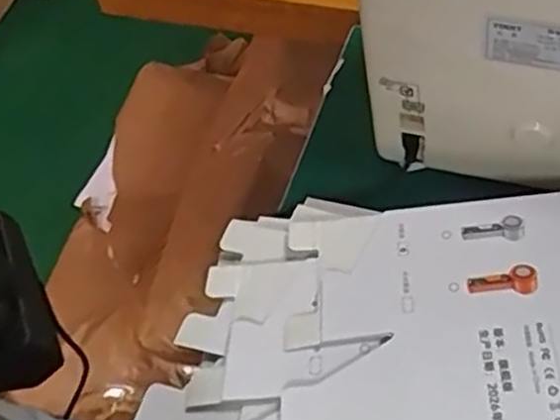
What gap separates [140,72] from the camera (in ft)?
4.593

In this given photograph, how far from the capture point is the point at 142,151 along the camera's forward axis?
1.304 m

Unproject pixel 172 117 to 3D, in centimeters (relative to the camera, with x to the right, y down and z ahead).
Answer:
(-18.4, -16.4, 131.5)

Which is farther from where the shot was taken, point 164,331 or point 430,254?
point 164,331

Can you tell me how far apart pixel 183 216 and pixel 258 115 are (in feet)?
0.581

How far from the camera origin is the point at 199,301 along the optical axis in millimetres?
883

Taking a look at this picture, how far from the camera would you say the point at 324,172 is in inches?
17.77

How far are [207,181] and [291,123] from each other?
141 millimetres

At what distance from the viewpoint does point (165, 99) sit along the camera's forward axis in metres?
1.344

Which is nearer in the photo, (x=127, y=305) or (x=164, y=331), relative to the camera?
(x=164, y=331)

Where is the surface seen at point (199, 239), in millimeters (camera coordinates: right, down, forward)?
(-99, 34, 973)

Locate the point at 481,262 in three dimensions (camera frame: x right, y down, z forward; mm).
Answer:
(95, 25, 342)

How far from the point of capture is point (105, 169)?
131.3cm

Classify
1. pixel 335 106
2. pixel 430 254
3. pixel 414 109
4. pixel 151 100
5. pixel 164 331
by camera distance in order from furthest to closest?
pixel 151 100 > pixel 164 331 > pixel 335 106 > pixel 414 109 > pixel 430 254

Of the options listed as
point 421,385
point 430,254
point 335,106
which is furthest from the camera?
point 335,106

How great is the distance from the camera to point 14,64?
1.863 metres

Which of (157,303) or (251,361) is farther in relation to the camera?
(157,303)

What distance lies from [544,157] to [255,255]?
0.163m

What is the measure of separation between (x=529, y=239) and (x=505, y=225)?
14mm

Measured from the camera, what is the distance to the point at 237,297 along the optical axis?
1.215 feet

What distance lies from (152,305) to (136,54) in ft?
3.589

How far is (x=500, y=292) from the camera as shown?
0.328 metres

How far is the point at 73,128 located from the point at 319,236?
5.175 feet
